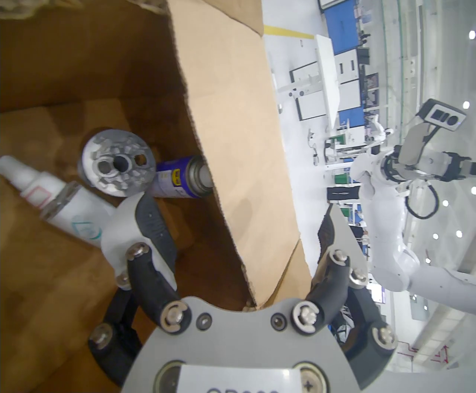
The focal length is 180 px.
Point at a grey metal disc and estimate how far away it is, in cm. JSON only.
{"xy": [117, 167], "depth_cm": 16.8}
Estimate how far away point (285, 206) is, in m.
0.207
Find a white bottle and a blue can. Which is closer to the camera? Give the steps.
White bottle: pixel (64, 207), depth: about 13.6 cm
Blue can: pixel (182, 181), depth: about 17.7 cm
Depths: 13.6 < 17.7
Closer: white bottle
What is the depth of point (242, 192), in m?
0.142
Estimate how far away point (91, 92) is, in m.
0.161
